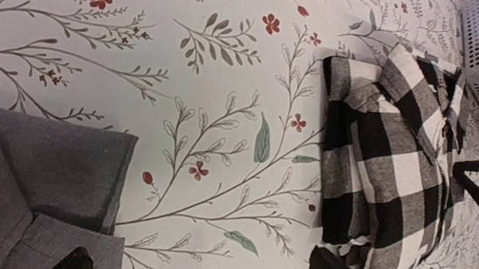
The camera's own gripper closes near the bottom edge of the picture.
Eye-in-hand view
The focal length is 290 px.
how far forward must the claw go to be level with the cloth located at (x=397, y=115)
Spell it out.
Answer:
five inches
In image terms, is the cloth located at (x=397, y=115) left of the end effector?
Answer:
no
